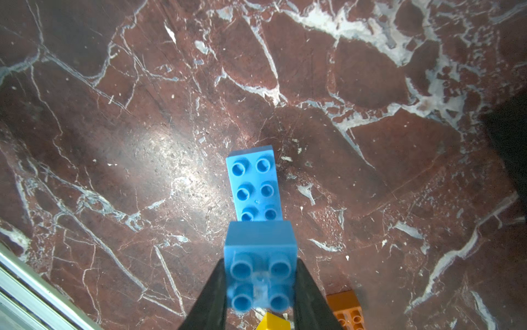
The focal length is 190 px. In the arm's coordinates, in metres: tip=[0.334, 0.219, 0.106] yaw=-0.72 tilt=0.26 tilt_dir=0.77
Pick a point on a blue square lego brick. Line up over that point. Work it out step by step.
Blue square lego brick: at (261, 256)
Where the gripper would land: (260, 267)
Error right in the picture ≈ 0.000 m
Error up in the picture ≈ 0.016 m
Picture right, in the arm's axes = (cos(yaw), sin(yaw)) = (cos(-0.72), sin(-0.72)) = (0.752, -0.659)
Picture up, in the arm's axes = (-sin(yaw), cos(yaw)) = (0.659, 0.752)
Move = error right · picture right + error up · picture up = 0.000 · (0.752, -0.659) + 0.016 · (0.659, 0.752) = (0.011, 0.012) m
New position = tip + move = (0.334, 0.219) + (0.011, 0.012) = (0.345, 0.231) m
Length of the move = √(0.011² + 0.012²) = 0.016 m
Lined up already (within 0.02 m)? 0.016 < 0.02, so yes
